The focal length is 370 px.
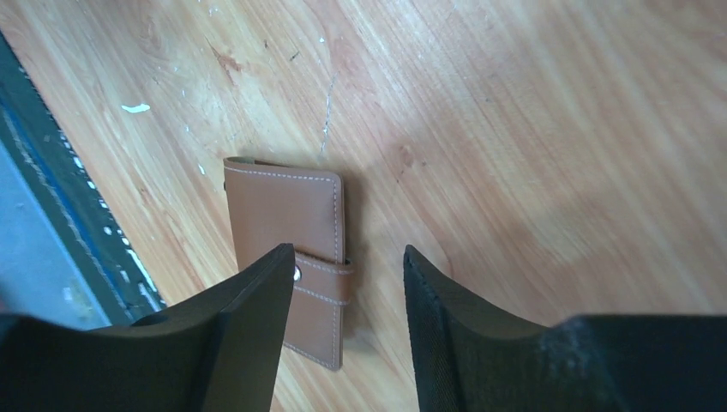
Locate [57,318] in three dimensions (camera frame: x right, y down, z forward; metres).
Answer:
(-0.386, 0.146, 0.466)

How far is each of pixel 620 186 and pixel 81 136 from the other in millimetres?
368

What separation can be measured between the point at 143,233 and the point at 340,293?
204 mm

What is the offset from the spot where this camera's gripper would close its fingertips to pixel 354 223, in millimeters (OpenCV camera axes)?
(3, -10, 34)

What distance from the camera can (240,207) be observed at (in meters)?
0.20

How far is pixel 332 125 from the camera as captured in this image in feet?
0.57

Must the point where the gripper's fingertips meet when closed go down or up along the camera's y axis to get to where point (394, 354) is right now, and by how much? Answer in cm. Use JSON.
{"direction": "down", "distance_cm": 6.0}

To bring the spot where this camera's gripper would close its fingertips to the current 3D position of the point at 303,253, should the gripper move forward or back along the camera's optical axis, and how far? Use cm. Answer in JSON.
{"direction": "forward", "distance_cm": 3.6}

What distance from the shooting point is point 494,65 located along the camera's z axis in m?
0.13

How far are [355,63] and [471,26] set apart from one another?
50mm

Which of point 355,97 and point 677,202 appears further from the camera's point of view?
point 355,97

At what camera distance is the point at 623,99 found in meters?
0.11

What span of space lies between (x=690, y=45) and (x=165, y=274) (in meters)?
0.33

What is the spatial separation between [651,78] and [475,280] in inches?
3.68

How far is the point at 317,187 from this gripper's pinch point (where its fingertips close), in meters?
0.04

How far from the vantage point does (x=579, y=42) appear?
11.6 centimetres

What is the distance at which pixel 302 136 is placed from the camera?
18.3 cm

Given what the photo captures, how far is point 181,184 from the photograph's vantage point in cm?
24.8

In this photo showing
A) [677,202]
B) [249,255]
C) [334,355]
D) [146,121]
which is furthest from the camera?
[146,121]

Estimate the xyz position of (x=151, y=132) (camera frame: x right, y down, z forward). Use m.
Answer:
(-0.142, -0.048, 0.249)

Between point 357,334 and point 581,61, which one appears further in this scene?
point 357,334

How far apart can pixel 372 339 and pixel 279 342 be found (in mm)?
88

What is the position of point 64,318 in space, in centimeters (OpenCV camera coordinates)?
(-36.4, 14.1, 45.0)

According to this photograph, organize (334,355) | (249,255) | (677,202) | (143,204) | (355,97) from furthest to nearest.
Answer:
(143,204)
(249,255)
(334,355)
(355,97)
(677,202)

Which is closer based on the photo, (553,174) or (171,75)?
(553,174)

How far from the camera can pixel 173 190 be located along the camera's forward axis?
0.26 metres

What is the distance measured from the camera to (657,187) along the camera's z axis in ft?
0.38
